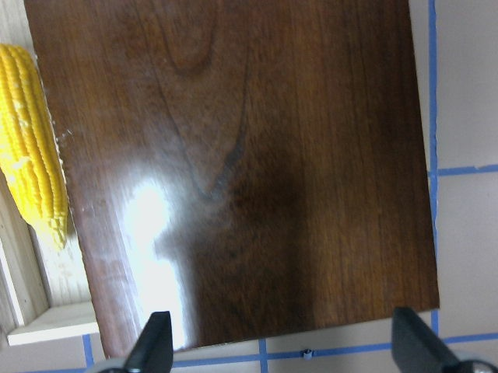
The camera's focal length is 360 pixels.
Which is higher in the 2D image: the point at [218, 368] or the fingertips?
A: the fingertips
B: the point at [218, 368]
A: the fingertips
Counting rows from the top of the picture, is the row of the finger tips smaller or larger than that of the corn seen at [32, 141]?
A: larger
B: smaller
A: larger
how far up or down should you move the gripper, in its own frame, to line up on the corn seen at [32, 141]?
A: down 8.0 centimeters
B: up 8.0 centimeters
B: up 8.0 centimeters
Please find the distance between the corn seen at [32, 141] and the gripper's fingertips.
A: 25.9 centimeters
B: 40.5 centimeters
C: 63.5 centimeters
A: 25.9 centimeters
